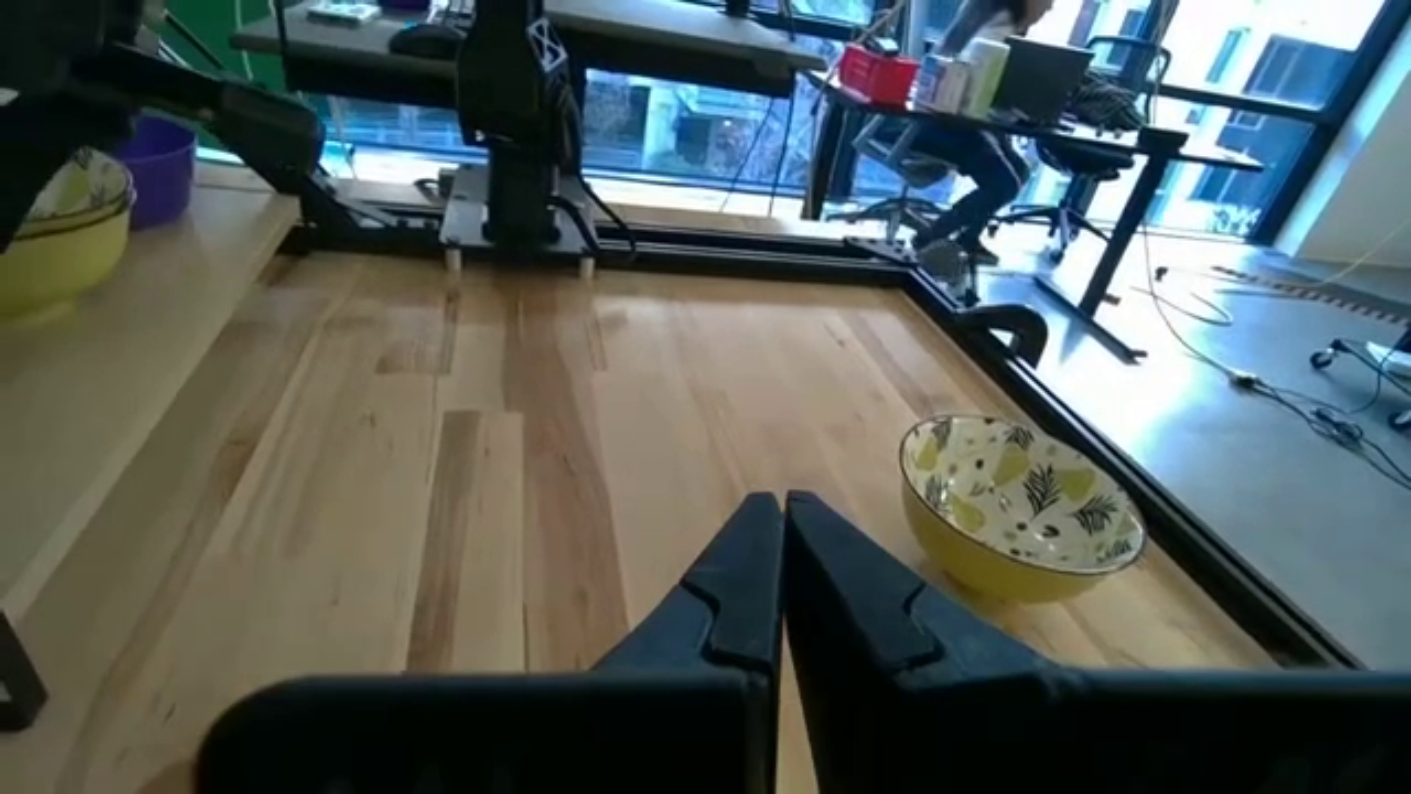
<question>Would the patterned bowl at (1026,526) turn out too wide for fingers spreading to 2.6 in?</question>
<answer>yep</answer>
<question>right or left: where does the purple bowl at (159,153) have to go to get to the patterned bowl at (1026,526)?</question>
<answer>right</answer>
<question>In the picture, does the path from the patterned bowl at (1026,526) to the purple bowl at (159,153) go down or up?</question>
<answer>up</answer>
